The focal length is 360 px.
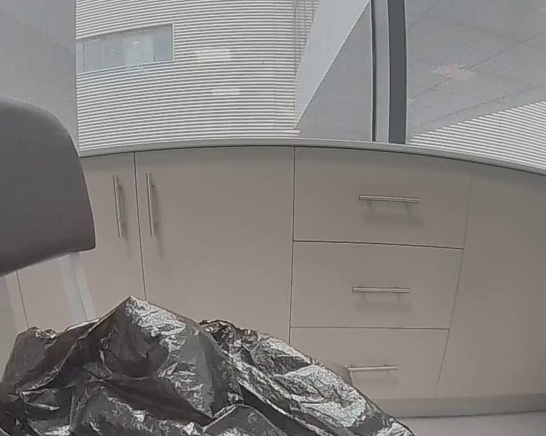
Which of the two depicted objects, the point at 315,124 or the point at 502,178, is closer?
the point at 502,178

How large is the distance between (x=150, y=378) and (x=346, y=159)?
72.4 centimetres

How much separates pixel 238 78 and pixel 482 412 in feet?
4.761

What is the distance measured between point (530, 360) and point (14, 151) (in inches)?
52.57

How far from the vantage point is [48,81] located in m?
1.159

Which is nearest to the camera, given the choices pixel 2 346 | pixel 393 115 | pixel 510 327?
pixel 2 346

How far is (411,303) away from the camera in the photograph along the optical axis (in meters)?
0.921

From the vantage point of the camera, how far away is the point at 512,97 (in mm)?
1366

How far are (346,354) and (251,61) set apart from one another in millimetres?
1061

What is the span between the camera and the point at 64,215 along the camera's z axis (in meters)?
0.437

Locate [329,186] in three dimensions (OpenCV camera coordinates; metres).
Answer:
(0.132, -0.077, 0.887)

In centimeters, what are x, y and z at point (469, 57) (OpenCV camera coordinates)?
(74.0, -65.5, 134.9)

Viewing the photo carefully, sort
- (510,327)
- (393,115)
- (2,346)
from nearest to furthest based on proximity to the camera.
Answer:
(2,346) < (510,327) < (393,115)

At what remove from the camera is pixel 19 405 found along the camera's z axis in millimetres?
252

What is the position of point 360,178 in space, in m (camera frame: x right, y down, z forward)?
(0.206, -0.099, 0.888)

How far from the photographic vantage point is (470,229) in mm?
910

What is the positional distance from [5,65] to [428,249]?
1277 mm

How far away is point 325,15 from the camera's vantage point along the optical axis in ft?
4.374

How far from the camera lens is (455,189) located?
2.950 ft

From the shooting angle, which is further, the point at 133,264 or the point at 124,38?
the point at 124,38

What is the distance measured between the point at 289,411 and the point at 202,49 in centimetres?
136.3

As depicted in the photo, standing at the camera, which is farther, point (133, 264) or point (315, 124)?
point (315, 124)

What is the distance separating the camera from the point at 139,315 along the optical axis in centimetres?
32.2
